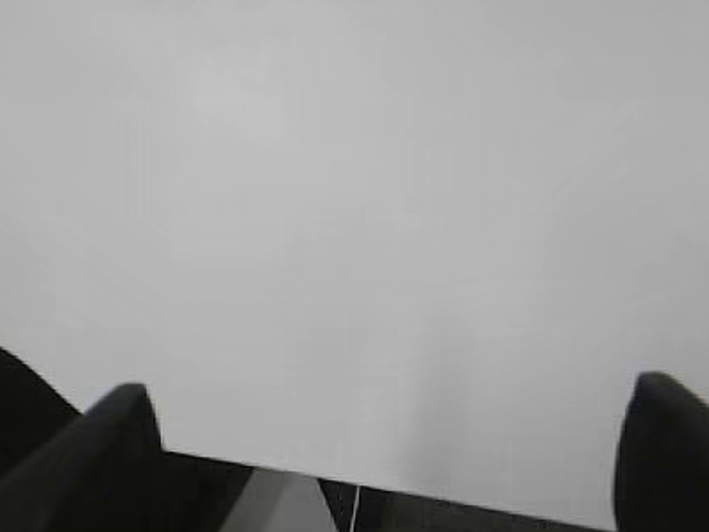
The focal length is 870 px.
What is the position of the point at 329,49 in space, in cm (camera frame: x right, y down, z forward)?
(-0.7, -6.0, 24.3)

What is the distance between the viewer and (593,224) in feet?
0.780

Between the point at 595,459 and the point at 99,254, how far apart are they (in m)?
0.150

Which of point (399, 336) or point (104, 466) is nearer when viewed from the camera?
point (104, 466)

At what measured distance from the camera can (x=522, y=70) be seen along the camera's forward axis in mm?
238

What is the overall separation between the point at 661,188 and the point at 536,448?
0.080 metres

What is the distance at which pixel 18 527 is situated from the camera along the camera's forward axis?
8.4 centimetres

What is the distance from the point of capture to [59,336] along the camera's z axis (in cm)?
25.4

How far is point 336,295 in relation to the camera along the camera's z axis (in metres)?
0.246

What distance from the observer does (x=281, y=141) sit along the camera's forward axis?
24.6 centimetres

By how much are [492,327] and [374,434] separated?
4.5 centimetres

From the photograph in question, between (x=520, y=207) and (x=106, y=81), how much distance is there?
0.120 meters

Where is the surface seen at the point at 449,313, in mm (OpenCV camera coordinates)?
(26, 13, 243)

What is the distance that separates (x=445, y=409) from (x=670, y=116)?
0.101 m

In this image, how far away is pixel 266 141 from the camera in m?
0.246

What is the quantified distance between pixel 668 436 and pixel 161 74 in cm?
18.8

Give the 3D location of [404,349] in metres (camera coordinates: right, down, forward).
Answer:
(0.014, 0.023, 0.244)

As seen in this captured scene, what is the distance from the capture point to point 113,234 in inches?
9.89

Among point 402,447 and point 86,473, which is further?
point 402,447

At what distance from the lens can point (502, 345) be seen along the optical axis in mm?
242
